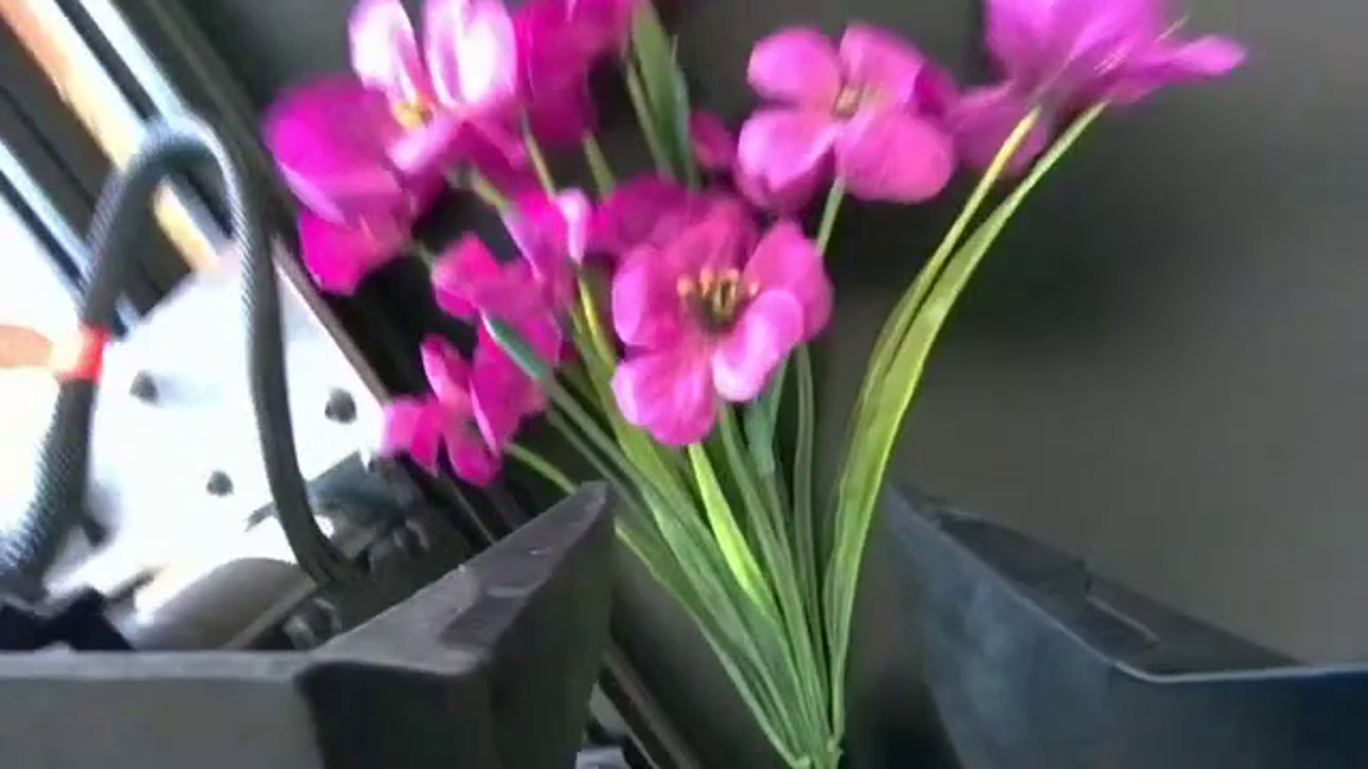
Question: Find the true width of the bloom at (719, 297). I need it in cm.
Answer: 3.6 cm

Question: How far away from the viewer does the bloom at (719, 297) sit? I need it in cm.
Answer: 10.5 cm

